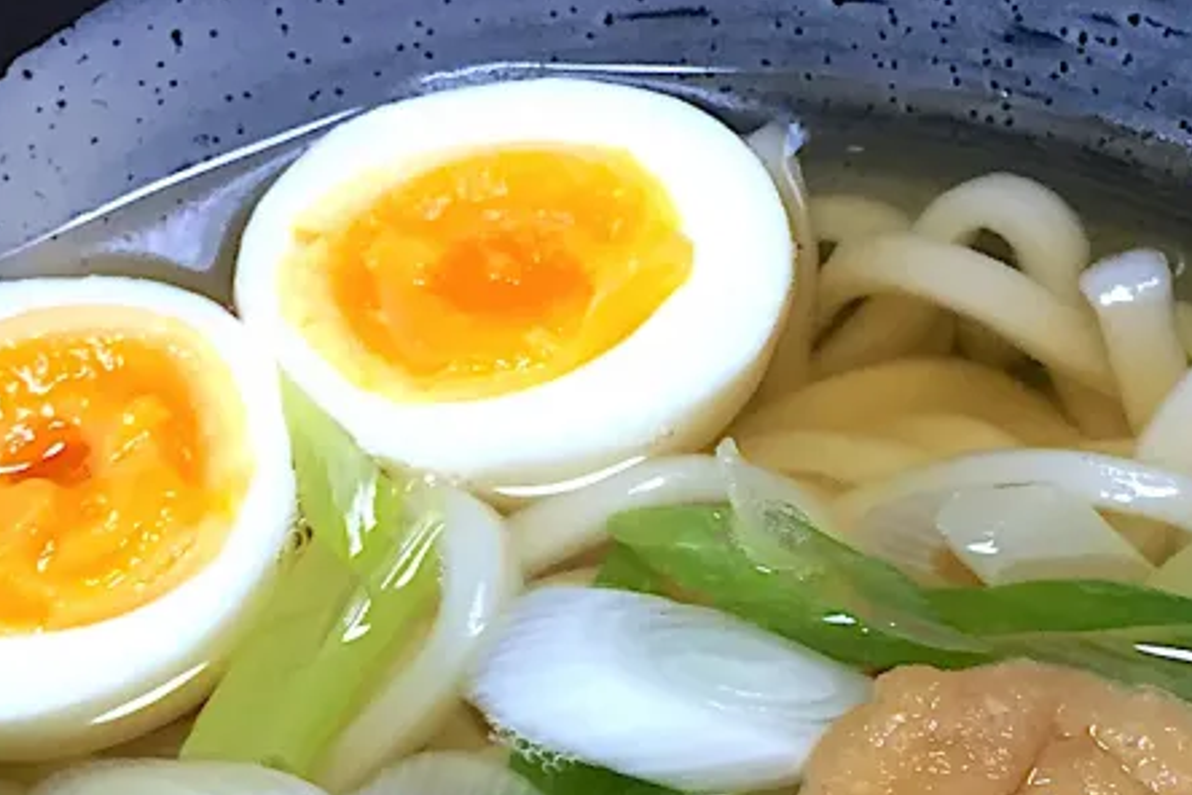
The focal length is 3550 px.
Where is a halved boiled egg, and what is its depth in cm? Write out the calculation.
Position in the image: (524, 277)
Edges: (237, 288), (793, 267)
Apparent size = √((793 - 237)² + (288 - 267)²) = 556 px
True size ≈ 5.2 cm
Distance from the camera = focal length × true size / apparent size = 3550 × 5.2 / 556 = 33.2 cm
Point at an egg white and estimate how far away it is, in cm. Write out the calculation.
Position in the image: (616, 380)
Edges: (237, 277), (787, 288)
Apparent size = √((787 - 237)² + (288 - 277)²) = 550 px
True size ≈ 5.2 cm
Distance from the camera = focal length × true size / apparent size = 3550 × 5.2 / 550 = 33.6 cm
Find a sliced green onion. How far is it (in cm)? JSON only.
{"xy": [975, 616], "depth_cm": 31.7}
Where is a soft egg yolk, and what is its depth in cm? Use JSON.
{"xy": [36, 484], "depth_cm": 32.2}
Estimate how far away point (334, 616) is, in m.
0.318
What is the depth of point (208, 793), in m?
0.308
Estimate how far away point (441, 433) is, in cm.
32.7
